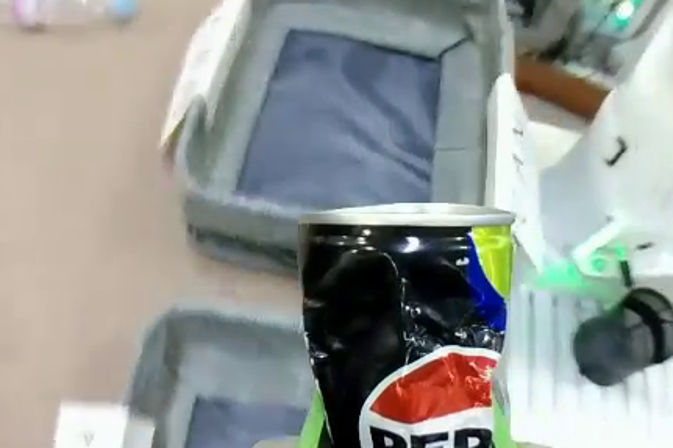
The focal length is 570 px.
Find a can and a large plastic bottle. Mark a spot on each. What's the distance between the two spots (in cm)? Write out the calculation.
Can: pixel (403, 281), depth ~ 11.1 cm
Large plastic bottle: pixel (25, 0), depth ~ 46.0 cm
Difference across the image ~ 44.9 cm
Depth difference = 46.0 - 11.1 = 34.9 cm
Total distance = sqrt(difference across the image**2 + depth difference**2) = sqrt(44.9**2 + 34.9**2) = 56.9 cm
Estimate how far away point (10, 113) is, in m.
0.457
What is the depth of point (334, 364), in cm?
11.7
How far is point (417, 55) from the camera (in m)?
0.533
